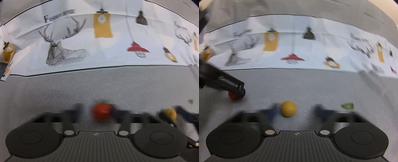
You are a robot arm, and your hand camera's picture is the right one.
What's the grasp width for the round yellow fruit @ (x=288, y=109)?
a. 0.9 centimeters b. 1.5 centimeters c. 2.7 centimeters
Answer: c.
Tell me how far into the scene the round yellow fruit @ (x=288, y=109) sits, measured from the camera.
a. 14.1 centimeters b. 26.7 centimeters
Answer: a.
